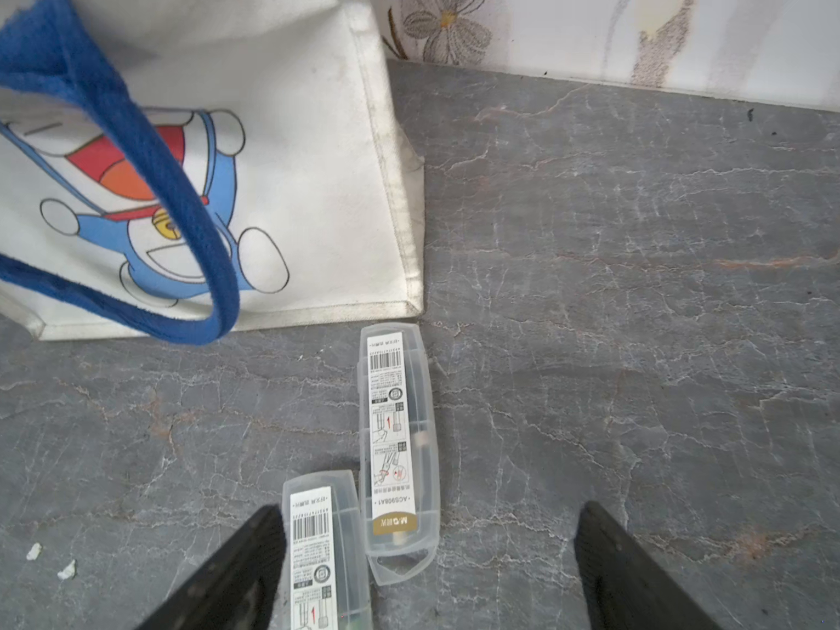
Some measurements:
Operator: If the robot picked up the barcode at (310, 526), which horizontal direction would it need to carry it to reach the canvas bag at (116, 215)?
Robot: left
Operator: in the photo, does the canvas bag at (116, 215) have to go down or up to get to the white paper label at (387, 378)?
Robot: down
Operator: For a robot that picked up the white paper label, which way would it carry it to reach the canvas bag at (116, 215), left or right in the frame?
Robot: left
Operator: To drag the barcode across to the canvas bag at (116, 215), does it go up or down in the image?
Robot: up
